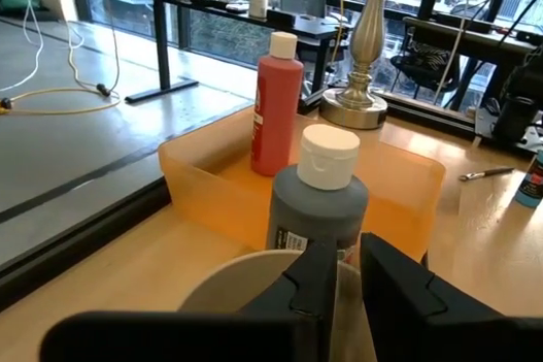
Operator: Width across the red-bodied squeeze bottle, please. (in mm) Tell me briefly.
Robot: For the red-bodied squeeze bottle, the width is 48 mm.
Operator: How big is the red-bodied squeeze bottle along its longest side in mm? Use a full sentence.
Robot: The length of the red-bodied squeeze bottle is about 165 mm.
Operator: Pick the nearer of the red-bodied squeeze bottle and the translucent orange tray. Use a full sentence.
Robot: Of the red-bodied squeeze bottle and the translucent orange tray, the lower depth value goes to the translucent orange tray.
